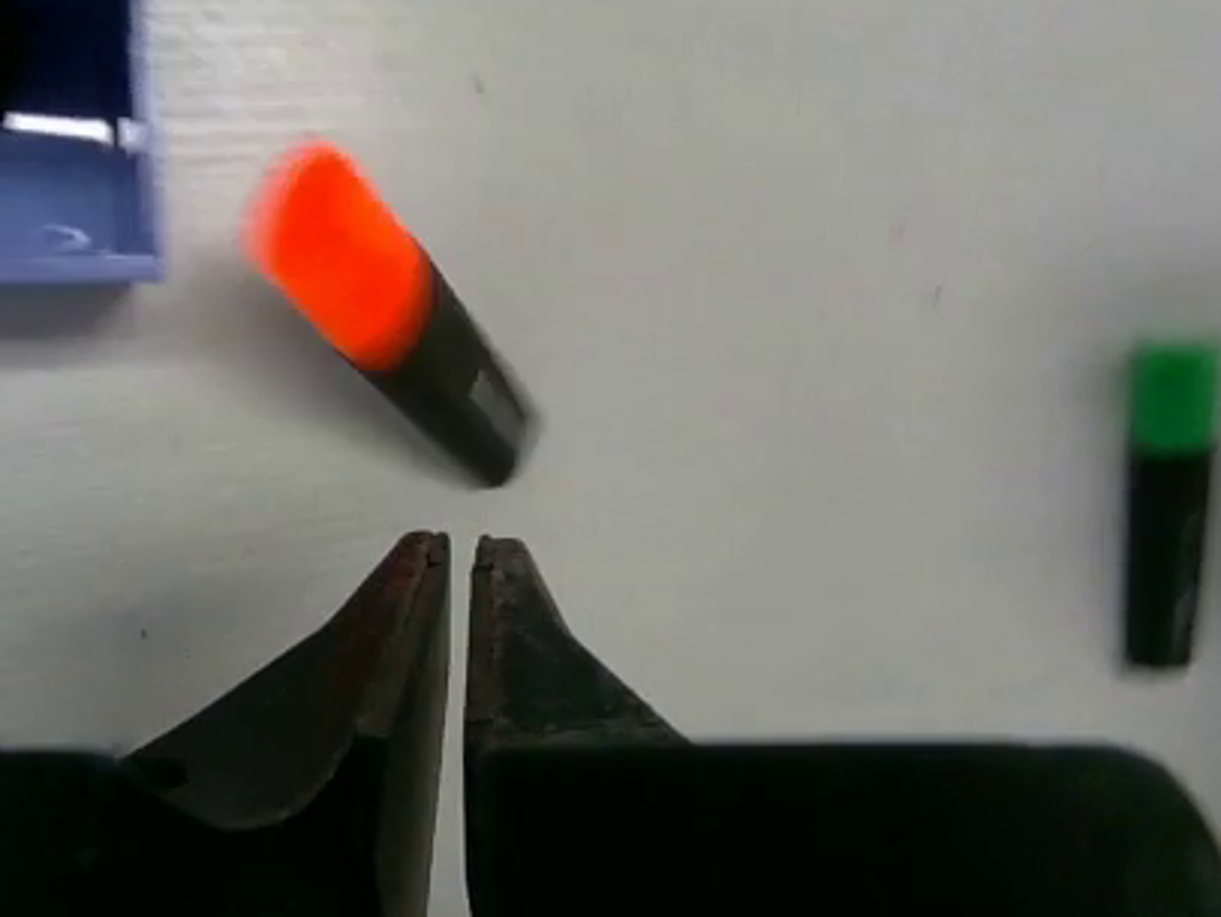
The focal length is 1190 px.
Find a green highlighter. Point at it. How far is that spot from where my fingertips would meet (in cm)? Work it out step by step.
Where the fingertips would meet: pixel (461, 562), depth: about 14.9 cm
Green highlighter: pixel (1177, 371), depth: about 35.5 cm
Ahead = object depth - fingertip depth = 35.5 - 14.9 = 20.6 cm
Right of the fingertips: about 20.9 cm
Down from the fingertips: about -3.4 cm
Distance = sqrt(ahead^2 + right^2 + down^2) = sqrt(20.6^2 + 20.9^2 + (-3.4)^2) = 29.5 cm
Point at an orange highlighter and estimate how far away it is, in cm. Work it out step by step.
Pixel: (329, 245)
Edge pixels: (352, 362), (441, 277)
Span in pixels = sqrt((441 - 352)^2 + (362 - 277)^2) = 123 px
Real span: about 2.2 cm
Distance = focal length * real span / span in pixels = 1190 * 2.2 / 123 = 21.3 cm
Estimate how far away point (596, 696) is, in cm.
9.2
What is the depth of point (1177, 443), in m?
0.357
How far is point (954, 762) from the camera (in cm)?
3.4
